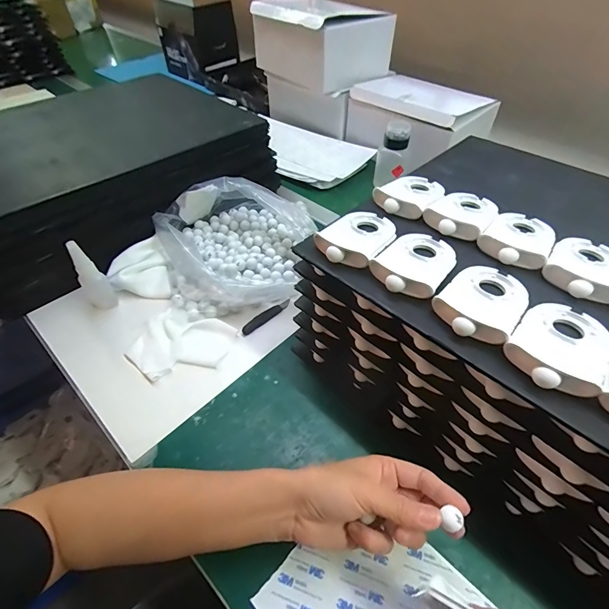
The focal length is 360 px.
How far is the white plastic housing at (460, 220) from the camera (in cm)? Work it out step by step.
Edge pixels: (426, 207), (490, 223)
Actual size ≈ 6.6 cm
Apparent size = √((490 - 426)² + (223 - 207)²) = 66 px
Distance from the camera = focal length · actual size / apparent size = 360 · 6.6 / 66 = 36.0 cm
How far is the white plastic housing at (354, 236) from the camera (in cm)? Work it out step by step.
Edge pixels: (313, 238), (395, 238)
Actual size ≈ 7.7 cm
Apparent size = 395 - 313 = 82 px
Distance from the camera = focal length · actual size / apparent size = 360 · 7.7 / 82 = 33.8 cm
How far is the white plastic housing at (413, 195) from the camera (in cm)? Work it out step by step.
Edge pixels: (372, 196), (444, 189)
Actual size ≈ 7.8 cm
Apparent size = √((444 - 372)² + (196 - 189)²) = 72 px
Distance from the camera = focal length · actual size / apparent size = 360 · 7.8 / 72 = 39.0 cm
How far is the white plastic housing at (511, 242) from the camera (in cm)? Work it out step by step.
Edge pixels: (482, 232), (545, 263)
Actual size ≈ 6.6 cm
Apparent size = √((545 - 482)² + (263 - 232)²) = 70 px
Distance from the camera = focal length · actual size / apparent size = 360 · 6.6 / 70 = 33.9 cm
